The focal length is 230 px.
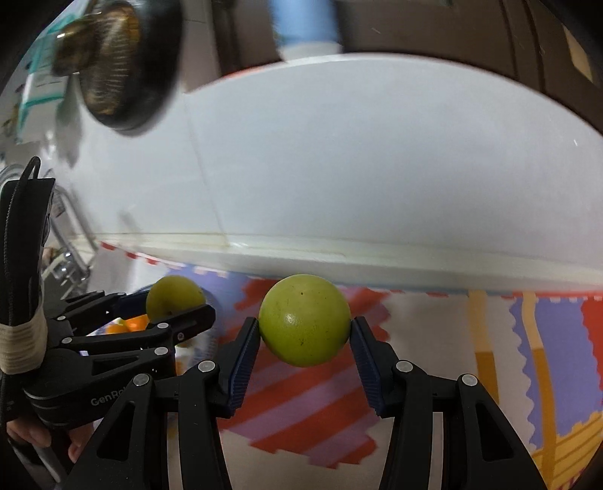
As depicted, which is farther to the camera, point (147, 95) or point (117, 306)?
point (147, 95)

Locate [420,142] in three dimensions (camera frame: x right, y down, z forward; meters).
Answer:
(0.098, -0.099, 0.162)

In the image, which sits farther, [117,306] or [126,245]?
[126,245]

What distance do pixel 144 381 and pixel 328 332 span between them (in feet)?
0.267

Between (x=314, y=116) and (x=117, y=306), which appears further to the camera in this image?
(x=314, y=116)

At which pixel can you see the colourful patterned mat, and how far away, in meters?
(301, 406), 0.172 meters

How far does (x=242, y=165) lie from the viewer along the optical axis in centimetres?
22.3

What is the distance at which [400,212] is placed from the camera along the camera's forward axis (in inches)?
8.29

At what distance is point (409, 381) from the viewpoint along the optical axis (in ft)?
0.221

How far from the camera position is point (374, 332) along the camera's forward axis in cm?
22.3

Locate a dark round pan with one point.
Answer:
(124,63)

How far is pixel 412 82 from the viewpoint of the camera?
0.130 meters

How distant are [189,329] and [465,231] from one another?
0.264 m

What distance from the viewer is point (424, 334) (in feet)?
0.678

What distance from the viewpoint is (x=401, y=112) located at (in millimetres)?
150

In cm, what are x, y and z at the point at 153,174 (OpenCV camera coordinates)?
(-21.1, -11.9, 25.8)

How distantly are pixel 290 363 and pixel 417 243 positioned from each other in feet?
0.612

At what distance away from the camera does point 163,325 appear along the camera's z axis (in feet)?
0.381

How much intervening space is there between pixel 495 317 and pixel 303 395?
0.747ft
